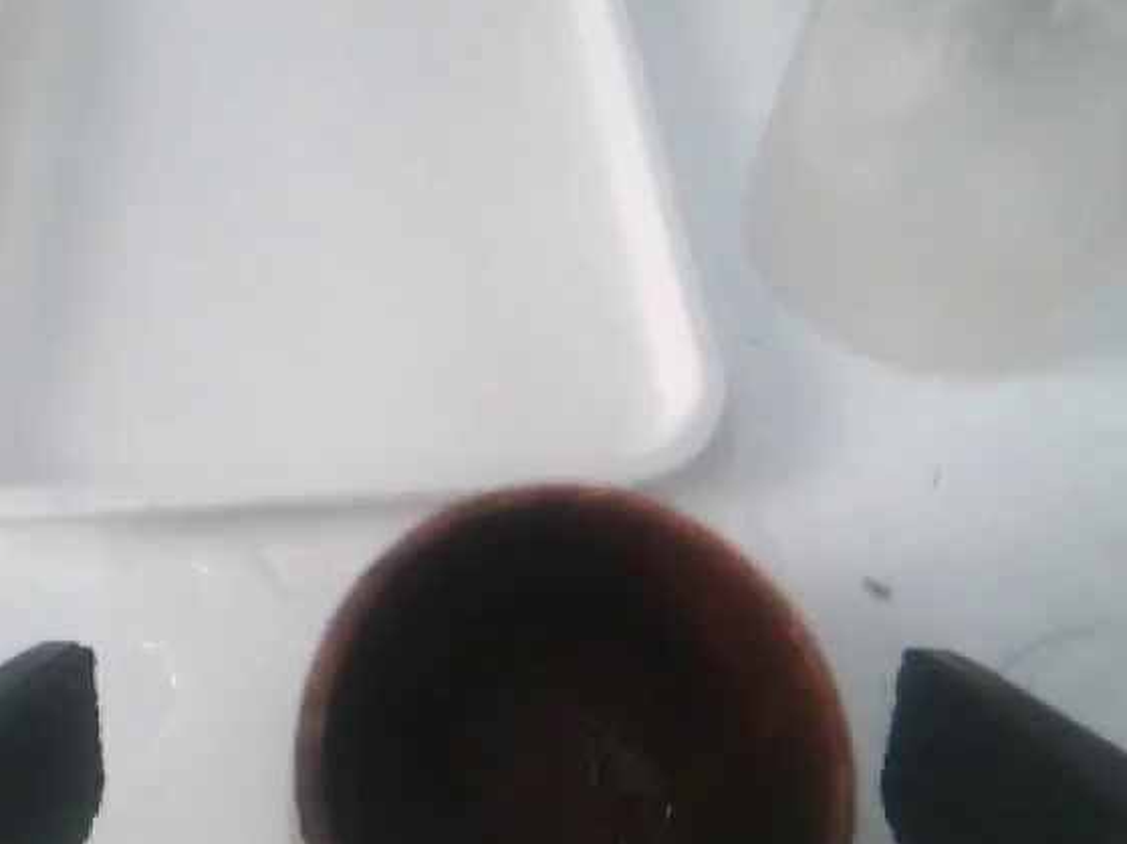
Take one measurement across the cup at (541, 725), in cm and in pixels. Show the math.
Actual span ≈ 6.8 cm
Endpoints: (301, 725), (845, 725)
Span in the image = 845 − 301 = 544 px
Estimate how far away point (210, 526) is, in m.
0.217
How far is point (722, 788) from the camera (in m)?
0.152
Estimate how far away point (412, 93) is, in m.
0.293
